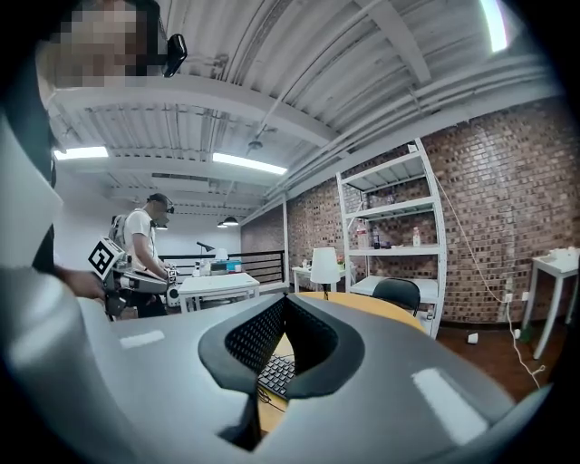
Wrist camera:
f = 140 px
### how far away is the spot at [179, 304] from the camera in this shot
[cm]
Somewhere near 199.6 cm.

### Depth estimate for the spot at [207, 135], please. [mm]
Looks like 1865 mm.

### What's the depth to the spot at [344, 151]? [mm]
Close to 2031 mm.

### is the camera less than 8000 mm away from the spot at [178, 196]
yes

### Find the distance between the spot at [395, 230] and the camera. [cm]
It's 153.8 cm away.

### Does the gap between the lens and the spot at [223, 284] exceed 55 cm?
yes

